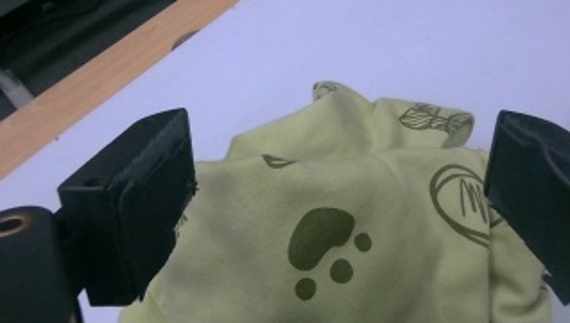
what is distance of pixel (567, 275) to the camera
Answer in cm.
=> 7.4 cm or so.
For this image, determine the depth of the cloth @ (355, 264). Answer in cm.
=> Close to 12.9 cm.
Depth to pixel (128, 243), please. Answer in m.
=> Its depth is about 0.076 m.
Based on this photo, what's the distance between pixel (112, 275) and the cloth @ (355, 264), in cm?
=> Around 7.8 cm.
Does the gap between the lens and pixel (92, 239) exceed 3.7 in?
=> No.
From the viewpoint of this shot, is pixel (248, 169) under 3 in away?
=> No.
